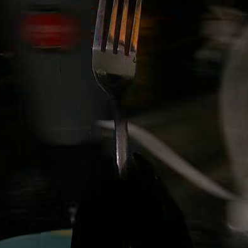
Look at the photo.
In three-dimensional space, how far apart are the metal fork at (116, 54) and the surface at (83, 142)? About 24.2 centimeters.
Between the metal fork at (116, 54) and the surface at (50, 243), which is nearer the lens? The nearer one is the metal fork at (116, 54).
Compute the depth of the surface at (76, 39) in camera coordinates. 27.2 centimeters or so.
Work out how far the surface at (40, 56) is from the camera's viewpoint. Looks like 27.7 centimeters.
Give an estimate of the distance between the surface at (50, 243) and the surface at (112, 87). I get 16.2 centimeters.
